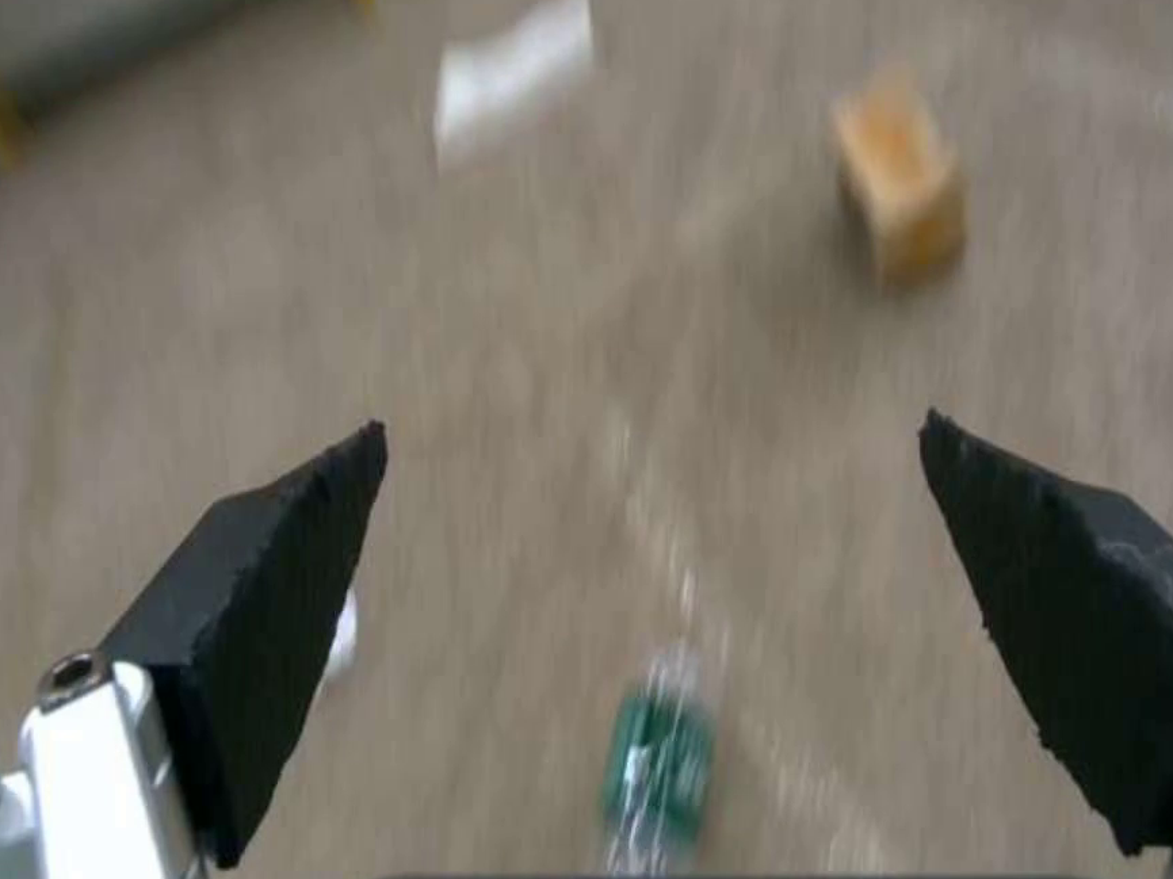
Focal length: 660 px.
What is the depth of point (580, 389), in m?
0.596
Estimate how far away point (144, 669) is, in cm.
7.0
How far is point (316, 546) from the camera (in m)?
0.098
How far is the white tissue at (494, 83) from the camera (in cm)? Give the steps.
Physical size: about 23.3 cm
Opposite edges: (434, 115), (594, 32)
Size in pixels = sqrt((594 - 434)^2 + (115 - 32)^2) = 180 px
Depth = focal length * physical size / size in pixels = 660 * 23.3 / 180 = 85.4 cm
